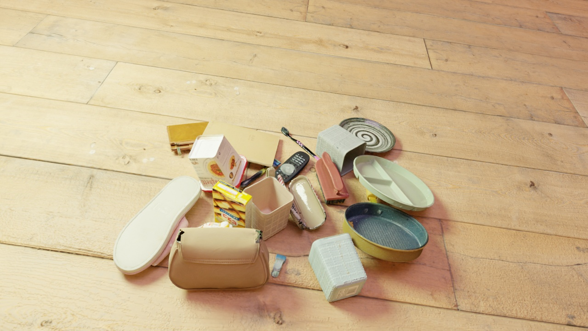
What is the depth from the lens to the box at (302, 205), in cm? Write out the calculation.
Edge pixels: (294, 178), (314, 229)
Actual span across the line of sight ≈ 13.5 cm
Apparent span = √((314 − 294)² + (229 − 178)²) = 55 px
Focal length ≈ 420 px
Depth = focal length × actual span / apparent span = 420 × 13.5 / 55 = 103.1 cm
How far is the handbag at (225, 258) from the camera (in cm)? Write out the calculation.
Edge pixels: (168, 259), (268, 259)
Actual span across the line of sight ≈ 20.5 cm
Apparent span = 268 − 168 = 100 px
Depth = focal length × actual span / apparent span = 420 × 20.5 / 100 = 86.1 cm
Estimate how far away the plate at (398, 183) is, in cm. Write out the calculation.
Edge pixels: (353, 162), (432, 205)
Actual span across the line of sight ≈ 23.5 cm
Apparent span = √((432 − 353)² + (205 − 162)²) = 90 px
Depth = focal length × actual span / apparent span = 420 × 23.5 / 90 = 109.7 cm
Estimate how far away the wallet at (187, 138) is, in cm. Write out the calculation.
Edge pixels: (166, 127), (206, 127)
Actual span across the line of sight ≈ 11.2 cm
Apparent span = 206 − 166 = 40 px
Depth = focal length × actual span / apparent span = 420 × 11.2 / 40 = 117.6 cm
